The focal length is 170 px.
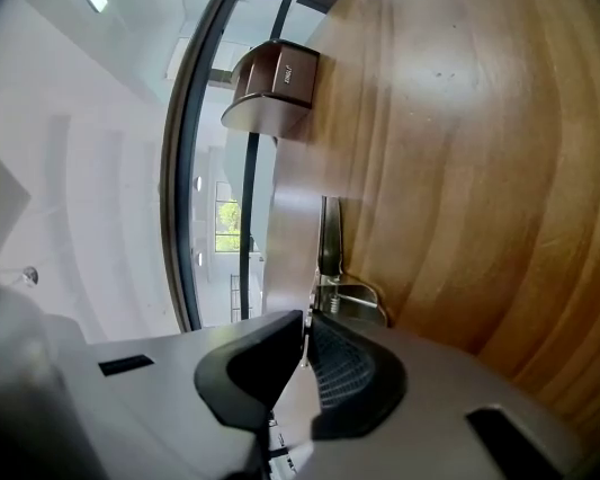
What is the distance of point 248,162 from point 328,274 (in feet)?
1.46

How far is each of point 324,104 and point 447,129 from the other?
0.15 metres

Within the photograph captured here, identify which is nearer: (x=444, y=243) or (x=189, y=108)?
(x=444, y=243)

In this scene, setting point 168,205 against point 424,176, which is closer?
point 424,176

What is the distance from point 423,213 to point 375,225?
3.5 centimetres

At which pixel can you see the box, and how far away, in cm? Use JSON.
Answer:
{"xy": [276, 74], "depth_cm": 16.6}

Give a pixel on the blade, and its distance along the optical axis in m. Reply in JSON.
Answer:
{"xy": [333, 239], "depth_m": 0.142}

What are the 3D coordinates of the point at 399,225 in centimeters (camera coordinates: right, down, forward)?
(5.7, -0.8, 8.9)

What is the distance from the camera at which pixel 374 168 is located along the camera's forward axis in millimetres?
103

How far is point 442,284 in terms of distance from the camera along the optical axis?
65mm

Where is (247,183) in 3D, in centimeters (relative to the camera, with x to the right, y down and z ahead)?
(-15.8, -16.7, 47.7)

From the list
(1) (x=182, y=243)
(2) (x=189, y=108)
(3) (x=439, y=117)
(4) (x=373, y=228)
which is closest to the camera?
(3) (x=439, y=117)

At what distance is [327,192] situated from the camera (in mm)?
162

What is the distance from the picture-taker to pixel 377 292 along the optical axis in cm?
11.4

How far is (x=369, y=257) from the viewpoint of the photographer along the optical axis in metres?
0.11

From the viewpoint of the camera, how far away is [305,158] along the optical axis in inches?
8.25

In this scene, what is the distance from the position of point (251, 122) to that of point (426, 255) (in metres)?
0.31

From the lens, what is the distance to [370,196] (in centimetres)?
10.8

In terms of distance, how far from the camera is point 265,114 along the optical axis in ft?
0.71
